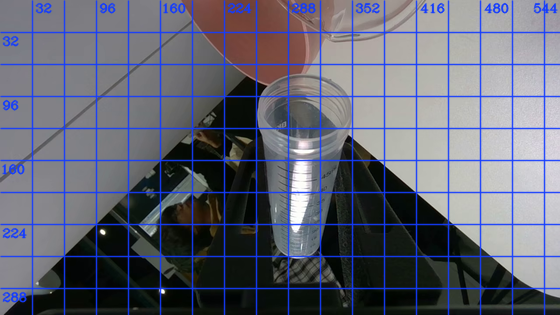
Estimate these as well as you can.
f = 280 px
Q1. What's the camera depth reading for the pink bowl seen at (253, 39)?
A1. About 278 millimeters from the camera.

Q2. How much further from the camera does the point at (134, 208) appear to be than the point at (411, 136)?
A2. The gap is 2162 millimeters.

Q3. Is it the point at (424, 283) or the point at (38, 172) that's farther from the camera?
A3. The farther one is the point at (38, 172).

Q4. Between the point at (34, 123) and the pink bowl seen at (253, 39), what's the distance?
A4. Estimated: 270 millimeters.

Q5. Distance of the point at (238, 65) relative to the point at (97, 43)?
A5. Around 168 millimeters, point to point.

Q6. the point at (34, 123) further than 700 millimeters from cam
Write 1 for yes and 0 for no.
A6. 0

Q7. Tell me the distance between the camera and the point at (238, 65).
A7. It's roughly 278 millimeters from the lens.

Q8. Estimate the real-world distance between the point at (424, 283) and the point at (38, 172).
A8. It's about 478 millimeters.

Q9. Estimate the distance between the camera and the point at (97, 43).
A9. Roughly 311 millimeters from the viewpoint.

